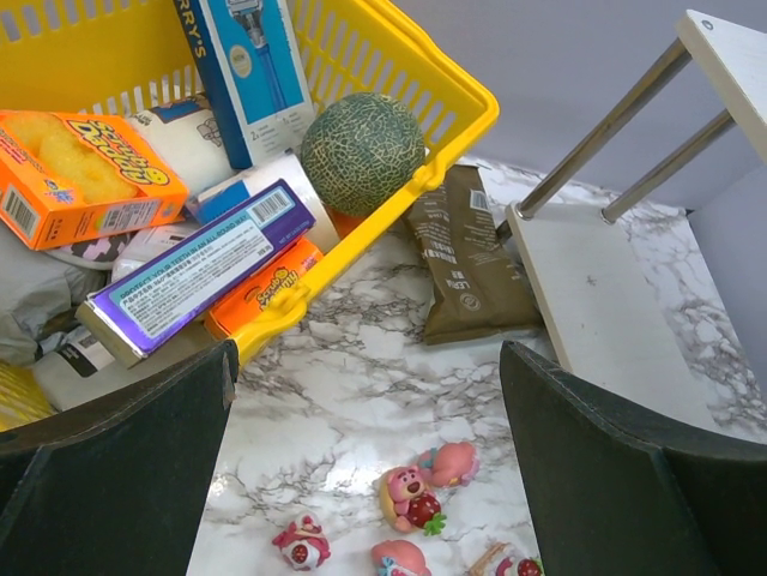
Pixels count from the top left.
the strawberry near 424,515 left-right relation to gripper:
Right.
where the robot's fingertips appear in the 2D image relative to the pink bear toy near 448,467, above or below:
Above.
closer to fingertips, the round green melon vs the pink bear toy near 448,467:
The round green melon.
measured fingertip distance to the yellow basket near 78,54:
415 millimetres.
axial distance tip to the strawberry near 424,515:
38 millimetres.
